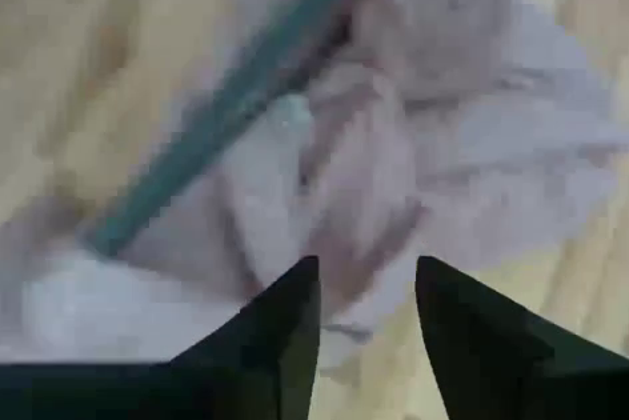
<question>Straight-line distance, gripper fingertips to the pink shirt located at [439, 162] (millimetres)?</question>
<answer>308</answer>
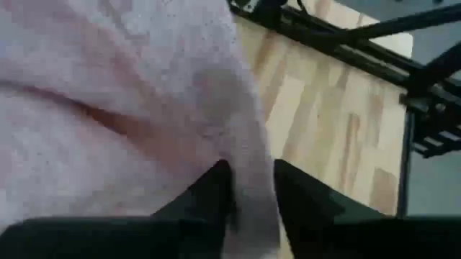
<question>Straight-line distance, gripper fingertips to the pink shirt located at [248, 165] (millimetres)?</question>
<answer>16</answer>
